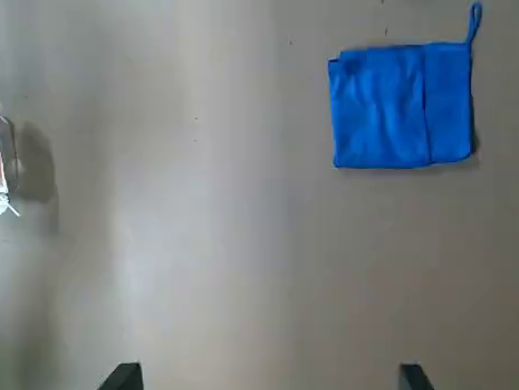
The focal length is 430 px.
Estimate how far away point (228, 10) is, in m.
0.54
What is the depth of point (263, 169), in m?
0.57
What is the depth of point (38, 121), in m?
0.59
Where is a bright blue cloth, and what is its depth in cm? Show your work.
Position in the image: (401, 100)
Opposite edges: (330, 92), (470, 83)
Apparent size = sqrt((470 - 330)**2 + (92 - 83)**2) = 140 px
Actual size ~ 16.9 cm
Depth = focal length * actual size / apparent size = 430 * 16.9 / 140 = 51.9 cm
